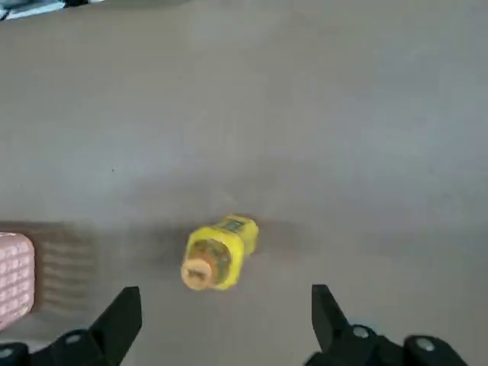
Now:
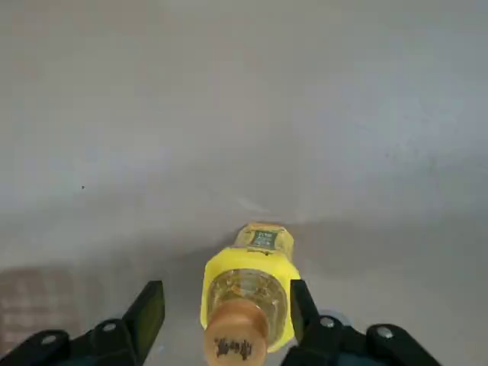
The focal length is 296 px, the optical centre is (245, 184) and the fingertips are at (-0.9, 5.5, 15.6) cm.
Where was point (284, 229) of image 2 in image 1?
[252, 221]
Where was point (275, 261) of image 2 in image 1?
[231, 239]
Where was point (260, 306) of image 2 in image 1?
[217, 259]
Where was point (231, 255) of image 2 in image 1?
[206, 230]
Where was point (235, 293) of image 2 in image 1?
[204, 251]
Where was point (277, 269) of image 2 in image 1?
[231, 243]
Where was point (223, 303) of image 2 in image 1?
[198, 255]
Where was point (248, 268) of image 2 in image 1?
[215, 239]
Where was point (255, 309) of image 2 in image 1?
[214, 260]
